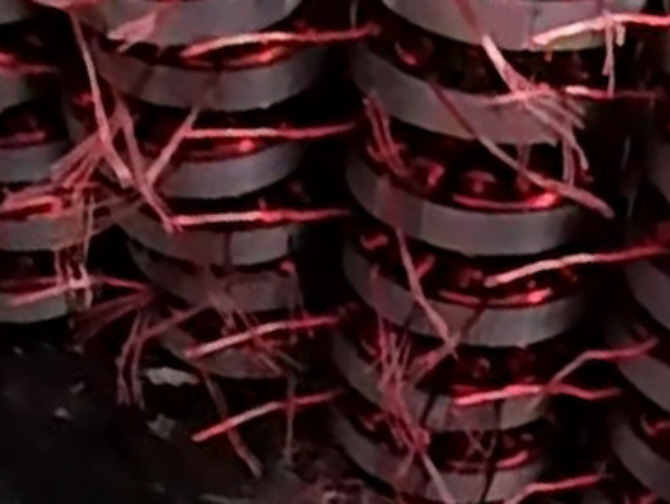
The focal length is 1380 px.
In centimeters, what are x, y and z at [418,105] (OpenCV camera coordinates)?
(2.4, -4.2, 40.0)

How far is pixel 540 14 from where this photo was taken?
375 mm

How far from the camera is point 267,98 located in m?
0.43

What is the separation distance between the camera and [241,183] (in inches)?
17.31

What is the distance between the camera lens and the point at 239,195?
1.445 ft

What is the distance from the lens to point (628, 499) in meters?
0.45

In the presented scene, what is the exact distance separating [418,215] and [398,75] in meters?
0.04

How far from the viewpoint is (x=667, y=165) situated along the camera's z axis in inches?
15.30

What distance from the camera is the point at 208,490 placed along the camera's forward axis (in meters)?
0.48

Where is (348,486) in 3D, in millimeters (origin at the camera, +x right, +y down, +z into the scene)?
(5, 81, 479)

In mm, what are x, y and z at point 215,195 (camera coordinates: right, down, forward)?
(-38, -18, 435)

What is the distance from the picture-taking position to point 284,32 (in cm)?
40.6

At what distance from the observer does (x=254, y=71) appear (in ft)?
1.38
